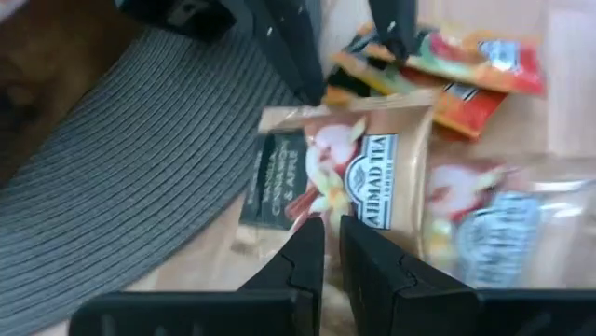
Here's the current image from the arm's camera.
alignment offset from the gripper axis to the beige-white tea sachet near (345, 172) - 0.5 cm to the right; 1.9 cm up.
